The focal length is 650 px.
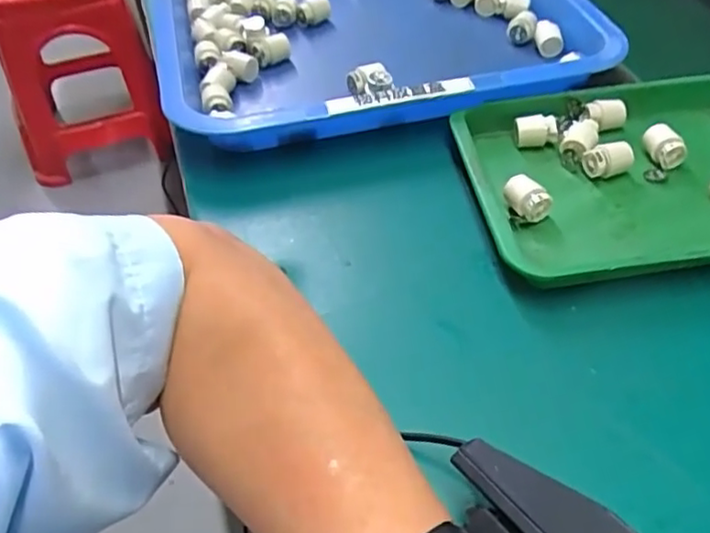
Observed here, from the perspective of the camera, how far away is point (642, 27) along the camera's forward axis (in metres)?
1.416

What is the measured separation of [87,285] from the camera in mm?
238

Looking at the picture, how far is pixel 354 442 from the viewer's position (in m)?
0.238

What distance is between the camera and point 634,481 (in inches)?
11.09

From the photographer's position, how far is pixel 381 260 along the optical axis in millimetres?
379

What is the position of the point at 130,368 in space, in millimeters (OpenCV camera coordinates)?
(-83, 37, 247)

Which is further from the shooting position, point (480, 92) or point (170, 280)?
point (480, 92)

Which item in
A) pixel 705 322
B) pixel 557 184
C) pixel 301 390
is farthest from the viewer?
pixel 557 184

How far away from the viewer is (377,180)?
43.0cm

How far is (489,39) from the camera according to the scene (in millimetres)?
543

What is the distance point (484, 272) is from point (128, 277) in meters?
0.195

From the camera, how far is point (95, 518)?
9.86 inches

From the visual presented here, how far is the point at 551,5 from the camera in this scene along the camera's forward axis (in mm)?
525

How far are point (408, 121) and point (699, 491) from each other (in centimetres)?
29.2

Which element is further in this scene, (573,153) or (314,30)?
(314,30)

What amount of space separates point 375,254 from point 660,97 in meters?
0.244

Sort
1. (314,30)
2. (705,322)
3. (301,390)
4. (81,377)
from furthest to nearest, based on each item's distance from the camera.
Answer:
(314,30) → (705,322) → (301,390) → (81,377)

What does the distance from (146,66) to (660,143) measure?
1.327 meters

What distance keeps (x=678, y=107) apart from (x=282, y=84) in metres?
0.297

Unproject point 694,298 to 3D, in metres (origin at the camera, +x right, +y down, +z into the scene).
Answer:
(0.191, 0.018, 0.354)

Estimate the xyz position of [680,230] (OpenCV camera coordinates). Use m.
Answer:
(0.202, -0.022, 0.391)

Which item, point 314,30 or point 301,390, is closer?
point 301,390

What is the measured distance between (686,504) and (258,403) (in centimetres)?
18.6
